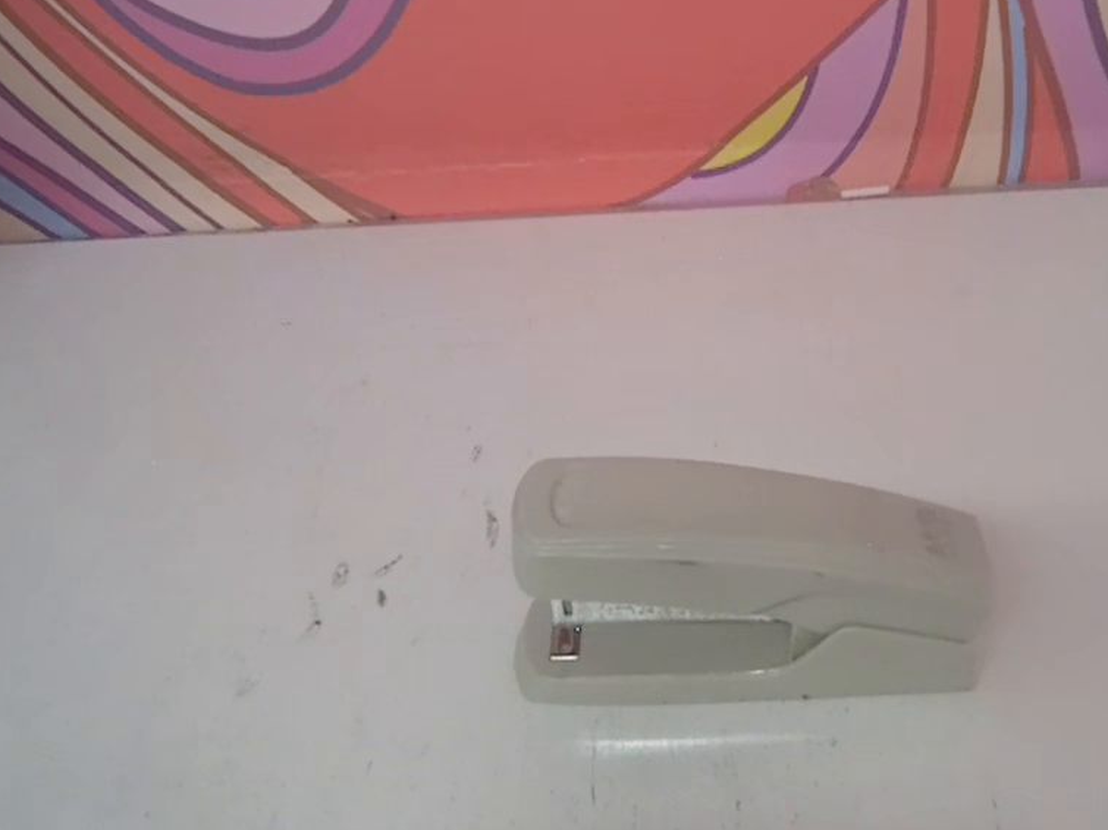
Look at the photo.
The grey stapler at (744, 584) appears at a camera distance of 0.214m.
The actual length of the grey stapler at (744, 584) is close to 0.108m.
